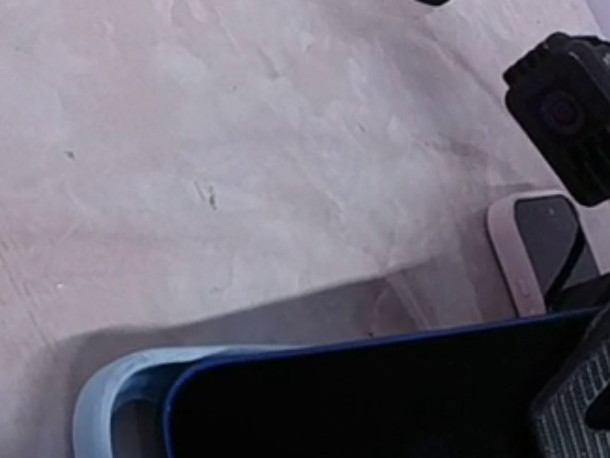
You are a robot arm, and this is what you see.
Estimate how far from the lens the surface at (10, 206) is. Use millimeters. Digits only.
120
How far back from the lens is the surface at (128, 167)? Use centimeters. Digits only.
14.3
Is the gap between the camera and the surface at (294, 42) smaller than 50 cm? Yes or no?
Yes
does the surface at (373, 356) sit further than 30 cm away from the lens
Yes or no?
No
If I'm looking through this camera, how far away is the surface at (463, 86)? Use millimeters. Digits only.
286
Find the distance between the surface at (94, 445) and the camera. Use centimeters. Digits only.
10.7
